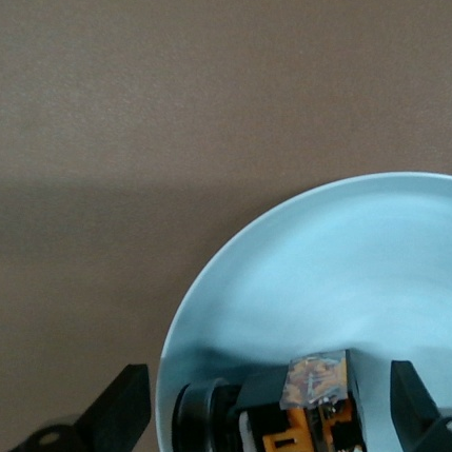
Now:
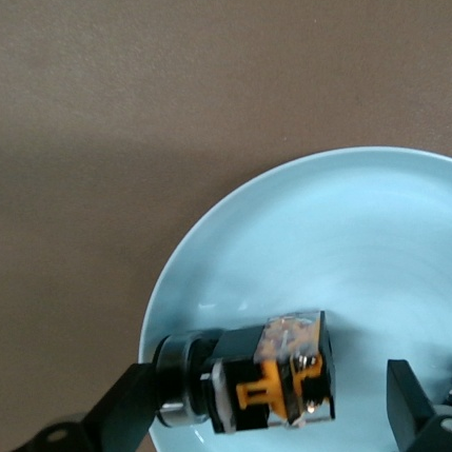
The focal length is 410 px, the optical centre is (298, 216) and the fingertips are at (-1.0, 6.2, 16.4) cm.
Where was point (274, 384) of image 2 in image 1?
[303, 432]
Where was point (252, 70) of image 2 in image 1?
[242, 108]
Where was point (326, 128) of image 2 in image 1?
[324, 158]
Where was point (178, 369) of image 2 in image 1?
[200, 419]
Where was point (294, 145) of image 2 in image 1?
[294, 179]
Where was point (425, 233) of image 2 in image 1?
[440, 254]
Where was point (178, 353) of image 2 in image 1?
[199, 405]
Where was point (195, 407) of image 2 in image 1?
out of view
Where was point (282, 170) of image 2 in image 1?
[285, 206]
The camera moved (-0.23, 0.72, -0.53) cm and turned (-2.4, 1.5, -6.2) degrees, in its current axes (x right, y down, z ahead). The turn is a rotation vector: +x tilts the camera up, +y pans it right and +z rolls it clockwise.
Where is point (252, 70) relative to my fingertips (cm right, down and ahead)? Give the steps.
Match in image 1: (242, 108)
Lens distortion: small
Without the rotation = (242, 108) rotated by (2.4, -1.5, 6.2) degrees = (243, 83)
Shift in y = 83 − 70 = 13 px
Pixels from centre = 83 − 216 = -133 px
Depth = (focal length × move down − pixels from centre × move ahead) ÷ shift = (410 × 0.72 − (-133) × (-0.53)) ÷ 13 = (295.2 − 70.49) ÷ 13 = 224.71 ÷ 13 = 17.3 cm
Right of the camera = (x − centre x) × depth ÷ focal length = (252 − 298) × 17.3 ÷ 410 = -1.9 cm
Down from the camera = (y − centre y) × depth ÷ focal length = (70 − 216) × 17.3 ÷ 410 = -6.2 cm
Offset = (right, down, depth) − fingertips = (-1.9, -6.2, 17.3) − (-1.0, 6.2, 16.4) = (-0.9, -12.4, 0.9) cm
Between the fingers? no
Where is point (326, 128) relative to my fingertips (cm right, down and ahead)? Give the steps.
Match in image 1: (324, 158)
Lens distortion: small
Without the rotation = (324, 158) rotated by (2.4, -1.5, 6.2) degrees = (320, 143)
Shift in y = 143 − 128 = 15 px
Pixels from centre = 143 − 216 = -73 px
Depth = (focal length × move down − pixels from centre × move ahead) ÷ shift = (410 × 0.72 − (-73) × (-0.53)) ÷ 15 = (295.2 − 38.69) ÷ 15 = 256.51 ÷ 15 = 17.1 cm
Right of the camera = (x − centre x) × depth ÷ focal length = (326 − 298) × 17.1 ÷ 410 = 1.2 cm
Down from the camera = (y − centre y) × depth ÷ focal length = (128 − 216) × 17.1 ÷ 410 = -3.7 cm
Offset = (right, down, depth) − fingertips = (1.2, -3.7, 17.1) − (-1.0, 6.2, 16.4) = (2.2, -9.9, 0.7) cm
Between the fingers? no
